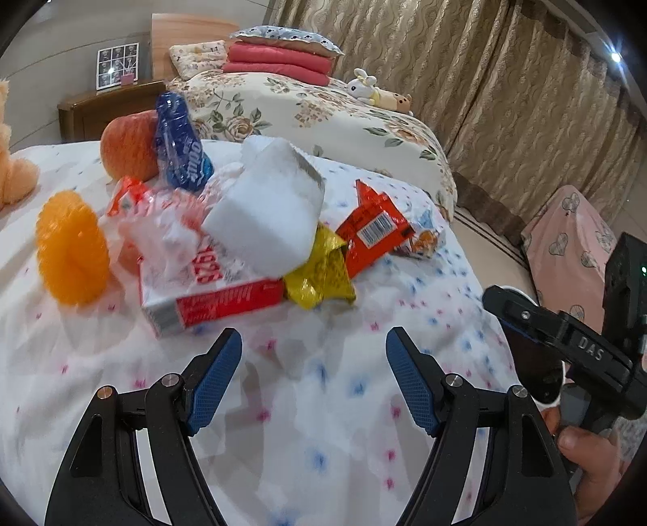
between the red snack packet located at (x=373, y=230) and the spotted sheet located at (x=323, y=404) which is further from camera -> The more distant is the red snack packet.
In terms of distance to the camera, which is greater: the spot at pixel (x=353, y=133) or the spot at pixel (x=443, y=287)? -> It's the spot at pixel (x=353, y=133).
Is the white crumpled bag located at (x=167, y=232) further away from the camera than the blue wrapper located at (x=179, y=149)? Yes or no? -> no
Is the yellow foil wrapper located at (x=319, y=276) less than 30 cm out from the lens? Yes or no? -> yes
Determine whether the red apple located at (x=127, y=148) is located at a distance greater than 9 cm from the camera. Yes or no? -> yes
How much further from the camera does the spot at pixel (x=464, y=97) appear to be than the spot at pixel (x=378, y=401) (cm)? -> About 110.6 cm further away.
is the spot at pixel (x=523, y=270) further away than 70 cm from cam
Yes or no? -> yes
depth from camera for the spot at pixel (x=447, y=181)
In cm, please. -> Maybe 76.3 cm.
